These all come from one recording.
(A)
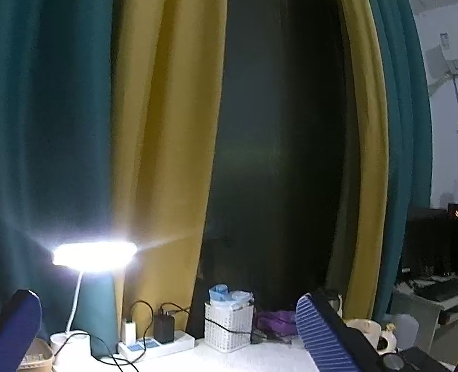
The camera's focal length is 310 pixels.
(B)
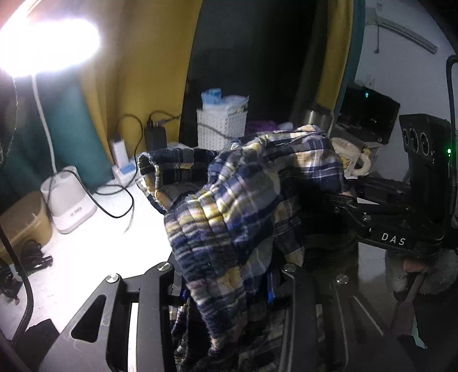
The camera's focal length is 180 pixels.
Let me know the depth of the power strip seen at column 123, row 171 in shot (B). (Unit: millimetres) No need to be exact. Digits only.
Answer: 323
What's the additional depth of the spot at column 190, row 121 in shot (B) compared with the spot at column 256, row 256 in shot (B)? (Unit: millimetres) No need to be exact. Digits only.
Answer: 347
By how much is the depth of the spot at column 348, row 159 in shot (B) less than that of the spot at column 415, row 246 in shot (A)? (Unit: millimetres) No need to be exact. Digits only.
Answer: 950
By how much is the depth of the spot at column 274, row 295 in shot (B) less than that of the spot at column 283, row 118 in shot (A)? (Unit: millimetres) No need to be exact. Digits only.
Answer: 898
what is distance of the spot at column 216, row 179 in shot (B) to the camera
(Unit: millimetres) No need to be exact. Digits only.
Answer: 78
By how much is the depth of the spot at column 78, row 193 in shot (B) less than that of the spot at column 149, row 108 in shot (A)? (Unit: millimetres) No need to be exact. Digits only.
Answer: 404
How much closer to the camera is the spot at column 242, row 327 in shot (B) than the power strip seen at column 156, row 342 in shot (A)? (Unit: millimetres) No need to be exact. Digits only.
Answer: 588
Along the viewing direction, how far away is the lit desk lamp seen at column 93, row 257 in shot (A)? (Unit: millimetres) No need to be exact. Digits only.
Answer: 474
